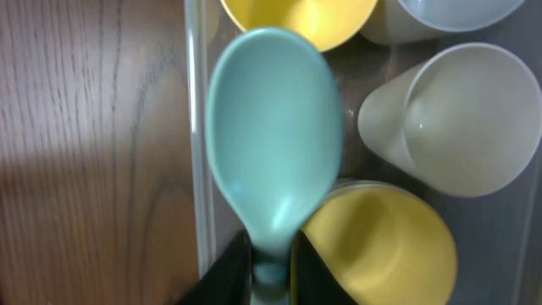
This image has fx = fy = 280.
Input: What's the depth of the point at (437, 44) in this frame?
Output: 21.7 cm
Input: Tell me how far into the scene the point at (36, 158) sits, measured from the camera.
Output: 22.0 cm
Input: Distance, the point at (253, 258) to the point at (16, 130)?
Output: 23.9 cm
